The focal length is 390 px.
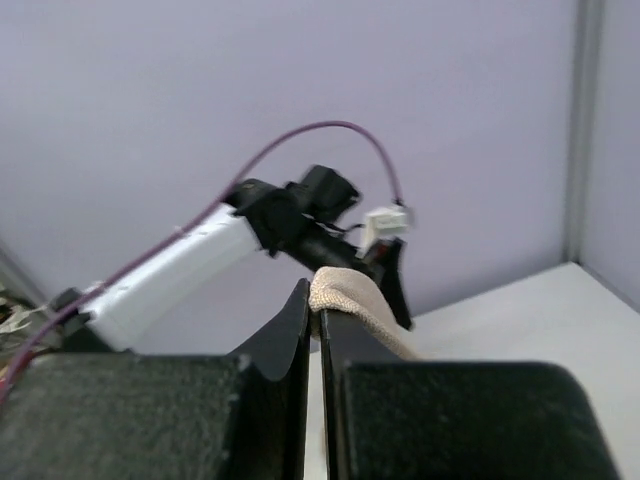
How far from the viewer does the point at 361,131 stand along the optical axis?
644 mm

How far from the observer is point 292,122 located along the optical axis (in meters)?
0.624

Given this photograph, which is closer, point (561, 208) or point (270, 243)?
point (270, 243)

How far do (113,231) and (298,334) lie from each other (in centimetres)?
68.5

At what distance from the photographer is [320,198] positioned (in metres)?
0.471

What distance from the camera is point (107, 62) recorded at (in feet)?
1.782

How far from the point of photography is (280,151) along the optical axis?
2.130 ft

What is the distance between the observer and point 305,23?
553 millimetres

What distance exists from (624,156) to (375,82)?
43.6cm

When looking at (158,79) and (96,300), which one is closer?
(96,300)

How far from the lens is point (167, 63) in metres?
0.554

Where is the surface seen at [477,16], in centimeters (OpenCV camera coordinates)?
(23.4, -33.5, 58.1)

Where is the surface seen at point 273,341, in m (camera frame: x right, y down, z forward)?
(-0.011, 0.023, 0.087)

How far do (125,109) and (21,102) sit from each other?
0.459ft

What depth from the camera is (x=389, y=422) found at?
3.1 centimetres

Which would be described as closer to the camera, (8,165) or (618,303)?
(8,165)

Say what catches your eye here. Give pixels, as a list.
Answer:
- cloth [350, 292]

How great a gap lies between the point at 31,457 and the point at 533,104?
2.592 ft
